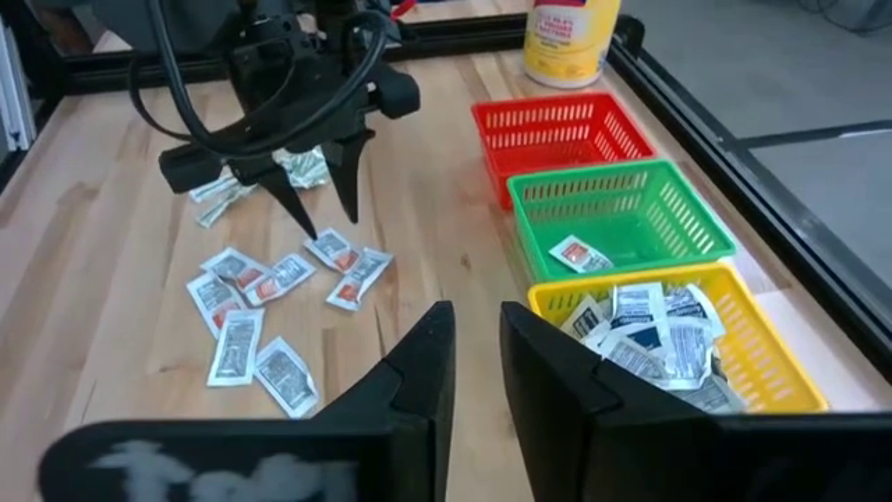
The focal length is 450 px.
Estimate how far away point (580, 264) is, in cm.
40.1
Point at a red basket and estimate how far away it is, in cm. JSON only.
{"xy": [565, 131], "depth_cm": 50.6}
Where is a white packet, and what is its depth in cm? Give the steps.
Position in the image: (230, 374)
Edge pixels: (229, 385), (242, 312)
Size in the image = √((242 − 229)² + (385 − 312)²) = 74 px
True size ≈ 6.0 cm
Distance from the camera = focal length × true size / size in the image = 450 × 6.0 / 74 = 36.5 cm
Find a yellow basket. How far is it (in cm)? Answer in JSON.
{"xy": [770, 381], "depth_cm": 29.5}
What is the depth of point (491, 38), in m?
0.649
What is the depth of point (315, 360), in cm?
34.6
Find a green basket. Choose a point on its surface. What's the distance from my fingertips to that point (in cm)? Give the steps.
Where the fingertips would meet: pixel (487, 328), depth ≈ 10.9 cm
Green basket: pixel (630, 207), depth ≈ 43.9 cm
Forward = object depth − fingertip depth = 43.9 − 10.9 = 33.0 cm
Right of the fingertips ≈ 17.1 cm
Down from the fingertips ≈ -6.1 cm
Distance = √(forward² + right² + down²) = √(33.0² + 17.1² + (-6.1)²) = 37.7 cm
